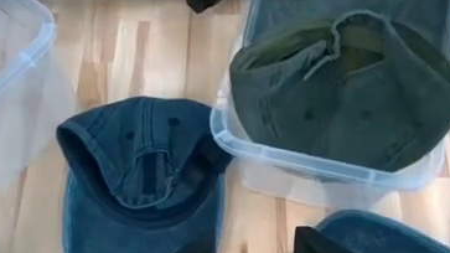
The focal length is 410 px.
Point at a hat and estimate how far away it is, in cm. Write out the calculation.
Location: (148, 161)
Edges: (64, 200), (222, 191)
Apparent span = √((222 - 64)² + (200 - 191)²) = 158 px
Real span ≈ 16.2 cm
Distance = focal length × real span / apparent span = 410 × 16.2 / 158 = 42.0 cm
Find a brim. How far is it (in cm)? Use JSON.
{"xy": [120, 248], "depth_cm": 43.2}
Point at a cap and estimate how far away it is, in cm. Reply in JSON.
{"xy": [352, 94], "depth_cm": 33.4}
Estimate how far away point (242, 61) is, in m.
0.340
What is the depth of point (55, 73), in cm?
42.9
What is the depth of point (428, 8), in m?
0.343
